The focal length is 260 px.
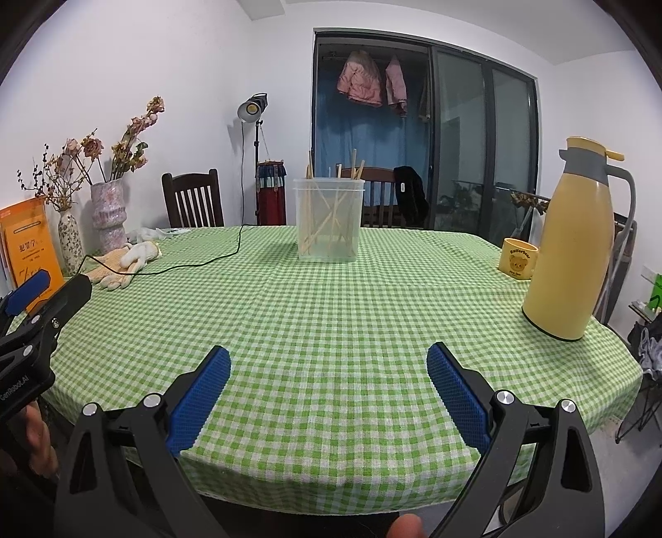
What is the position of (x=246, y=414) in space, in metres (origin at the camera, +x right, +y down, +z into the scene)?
(-0.074, 0.125, 0.196)

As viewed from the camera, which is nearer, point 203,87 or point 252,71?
point 203,87

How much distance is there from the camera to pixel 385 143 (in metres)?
2.97

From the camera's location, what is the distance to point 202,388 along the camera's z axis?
0.08 m

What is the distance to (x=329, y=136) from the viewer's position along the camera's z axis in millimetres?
3004

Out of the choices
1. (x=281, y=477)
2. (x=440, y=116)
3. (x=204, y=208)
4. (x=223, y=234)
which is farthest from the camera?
(x=440, y=116)

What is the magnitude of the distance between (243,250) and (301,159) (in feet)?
5.29

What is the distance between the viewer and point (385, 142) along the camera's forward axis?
2959mm

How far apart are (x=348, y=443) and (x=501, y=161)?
2737 millimetres

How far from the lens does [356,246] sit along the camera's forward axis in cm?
54.4

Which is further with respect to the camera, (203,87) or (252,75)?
(252,75)

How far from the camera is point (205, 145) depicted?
1343 mm

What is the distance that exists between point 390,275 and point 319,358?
27.0 cm

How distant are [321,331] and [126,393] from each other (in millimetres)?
252

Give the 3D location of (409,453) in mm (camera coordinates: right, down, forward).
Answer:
(64, 143, 160)

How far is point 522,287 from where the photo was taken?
0.43 m

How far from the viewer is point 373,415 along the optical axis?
0.20 meters

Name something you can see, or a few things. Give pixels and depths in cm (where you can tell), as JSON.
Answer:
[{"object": "container", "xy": [329, 219], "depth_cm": 51.9}, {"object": "yellow thermos", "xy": [573, 248]}]
